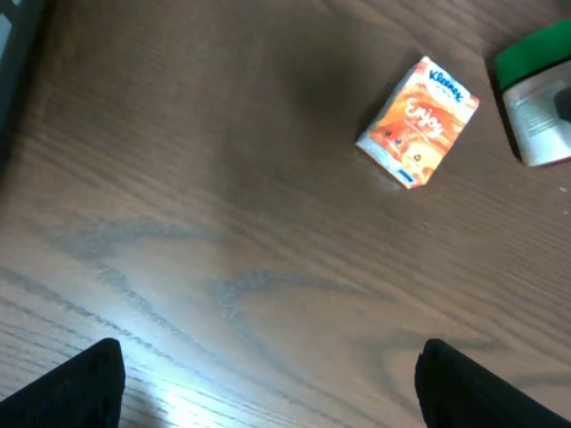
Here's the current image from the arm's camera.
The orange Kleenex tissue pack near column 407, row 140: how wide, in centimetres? approx. 5 cm
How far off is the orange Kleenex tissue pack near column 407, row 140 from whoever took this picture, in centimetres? approx. 26 cm
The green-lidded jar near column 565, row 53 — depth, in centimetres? approx. 25 cm
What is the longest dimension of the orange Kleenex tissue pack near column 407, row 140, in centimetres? approx. 7 cm
